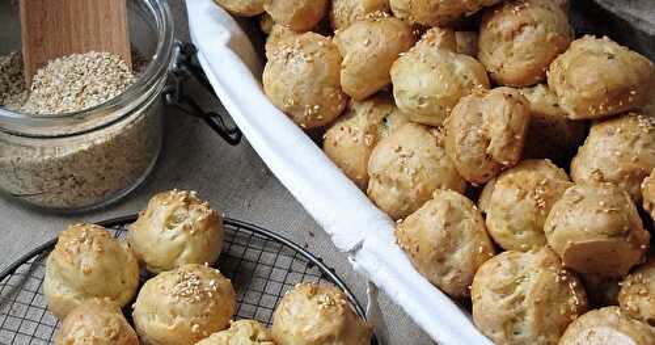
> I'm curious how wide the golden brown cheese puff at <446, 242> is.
4.2 centimeters
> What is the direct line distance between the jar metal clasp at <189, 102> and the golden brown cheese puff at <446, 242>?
18.4 centimeters
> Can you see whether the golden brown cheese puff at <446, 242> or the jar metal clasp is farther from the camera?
the jar metal clasp
